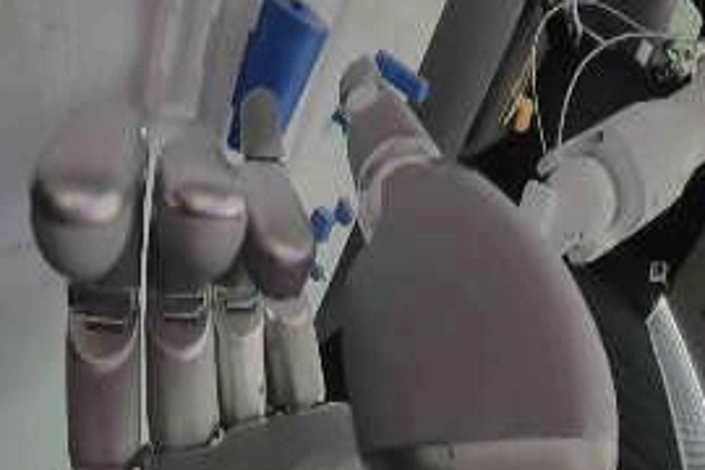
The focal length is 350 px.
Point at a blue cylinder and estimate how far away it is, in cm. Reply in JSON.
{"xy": [285, 43], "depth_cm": 14.2}
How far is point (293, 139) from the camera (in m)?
0.229
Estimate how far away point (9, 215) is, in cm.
10.7
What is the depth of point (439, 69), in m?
0.385
